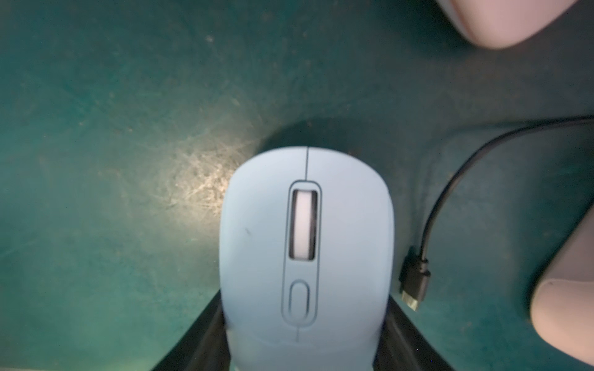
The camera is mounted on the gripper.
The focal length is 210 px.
Input: the loose black plug less than 0.9in from the end effector fingertips
Output: no
Input: Is the separation between the wireless mouse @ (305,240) and the tool tip below 3in?
Output: yes
